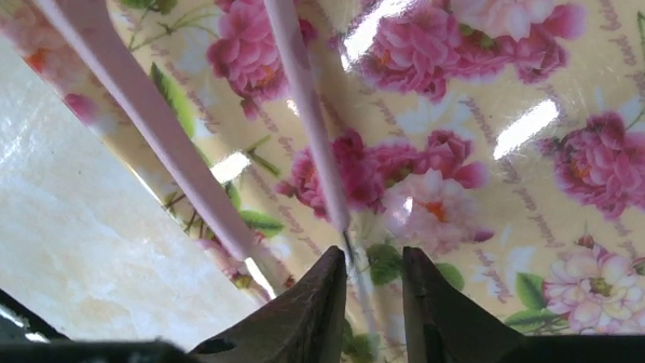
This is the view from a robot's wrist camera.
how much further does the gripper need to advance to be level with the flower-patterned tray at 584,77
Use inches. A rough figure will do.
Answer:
1 inch.
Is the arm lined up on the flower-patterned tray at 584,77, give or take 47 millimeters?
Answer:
No.
